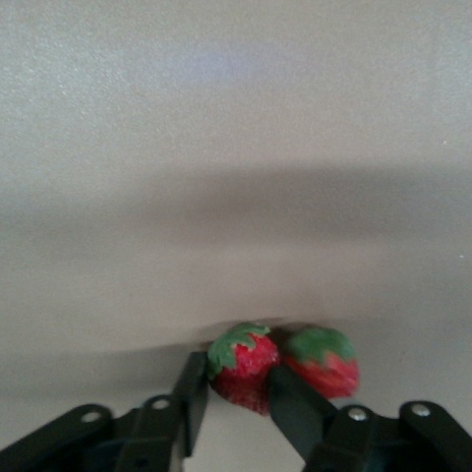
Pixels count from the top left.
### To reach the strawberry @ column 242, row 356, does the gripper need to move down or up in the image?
up

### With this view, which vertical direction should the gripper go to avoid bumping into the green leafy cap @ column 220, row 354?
down

